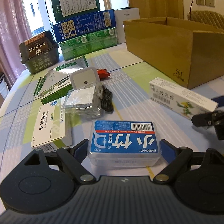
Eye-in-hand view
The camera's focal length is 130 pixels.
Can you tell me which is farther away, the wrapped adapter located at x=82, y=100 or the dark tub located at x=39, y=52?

the dark tub

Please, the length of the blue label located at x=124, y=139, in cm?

7.2 cm

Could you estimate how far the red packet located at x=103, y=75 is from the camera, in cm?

33.4 cm

